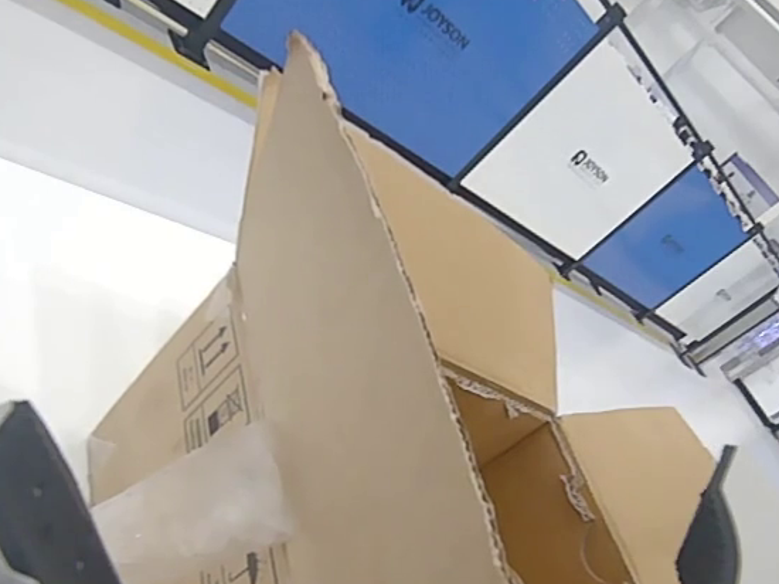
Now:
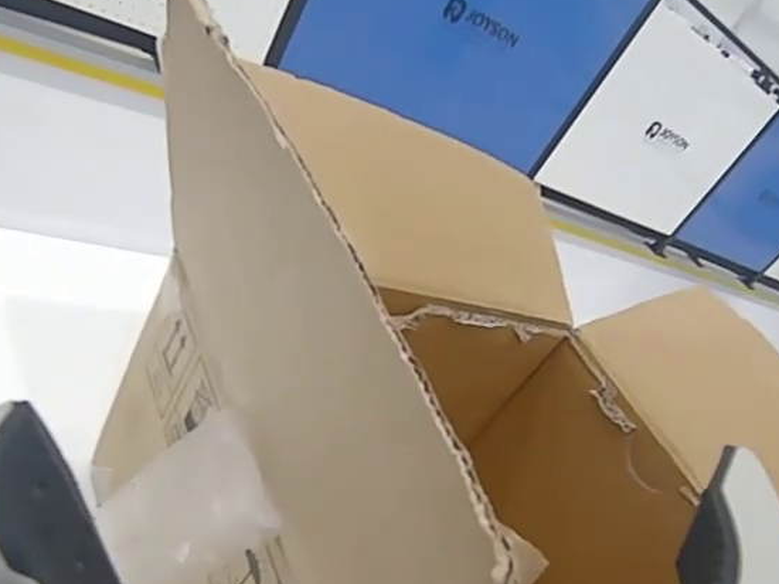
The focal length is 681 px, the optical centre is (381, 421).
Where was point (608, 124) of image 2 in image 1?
[538, 143]
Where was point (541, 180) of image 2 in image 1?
[468, 186]
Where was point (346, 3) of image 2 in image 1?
out of view
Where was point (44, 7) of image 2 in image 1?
out of view
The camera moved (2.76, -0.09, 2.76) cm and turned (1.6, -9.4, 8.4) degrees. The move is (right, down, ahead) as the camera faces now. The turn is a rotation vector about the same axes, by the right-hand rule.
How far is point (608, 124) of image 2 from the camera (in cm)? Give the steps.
Match in image 1: (538, 143)
Lens distortion: small
With the camera's turn undone = (538, 143) rotated by (-1.6, 9.4, -8.4) degrees = (615, 123)
Parallax in x = 615 - 608 = 7 px, too small to triangulate
Depth ≈ 311.7 cm
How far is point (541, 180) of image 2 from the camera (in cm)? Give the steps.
Match in image 1: (468, 186)
Lens distortion: small
With the camera's turn undone = (468, 186) rotated by (-1.6, 9.4, -8.4) degrees = (548, 182)
Parallax in x = 548 - 541 = 7 px, too small to triangulate
Depth ≈ 325.7 cm
